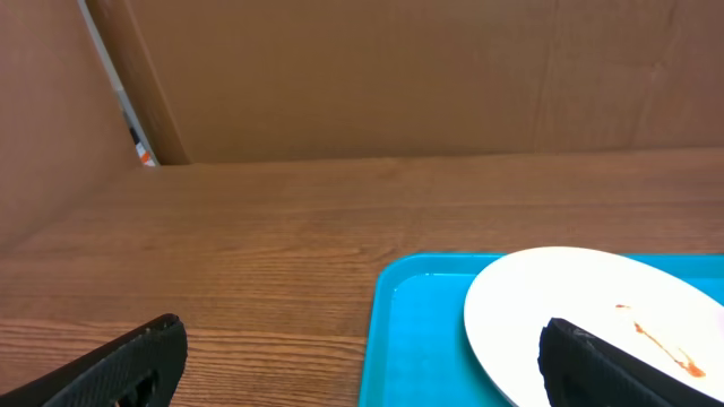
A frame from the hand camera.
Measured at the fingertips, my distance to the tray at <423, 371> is 20 cm.
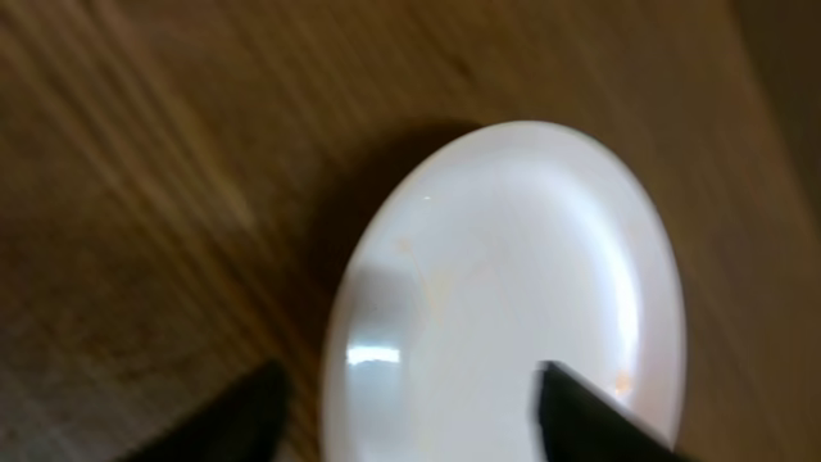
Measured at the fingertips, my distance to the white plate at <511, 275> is 12 cm.
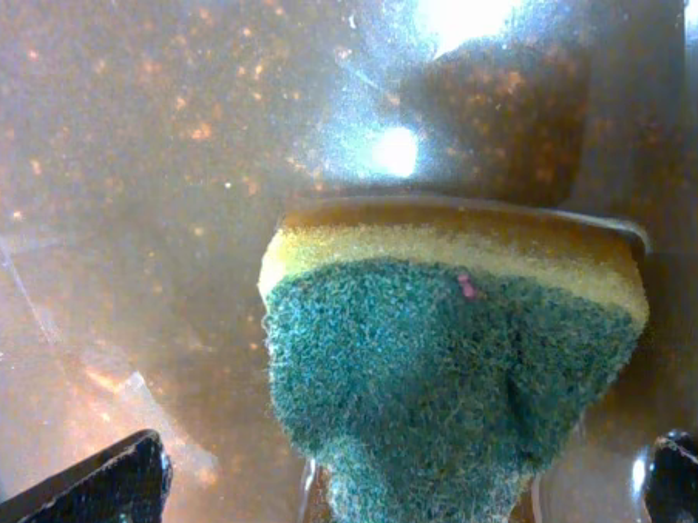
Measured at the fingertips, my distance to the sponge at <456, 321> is 4 cm.
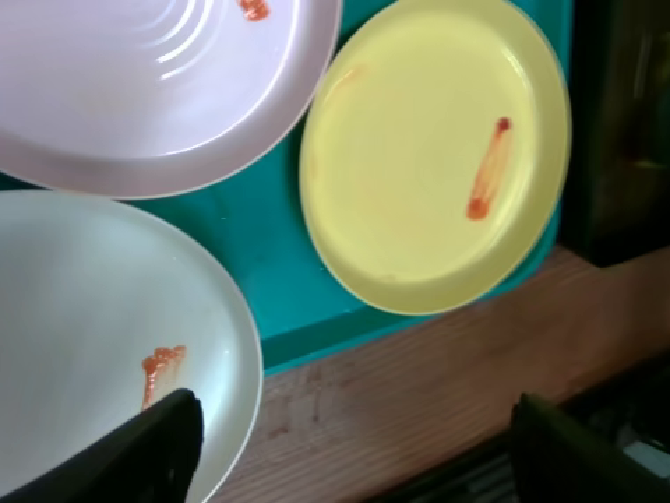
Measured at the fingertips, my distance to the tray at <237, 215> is 17 cm.
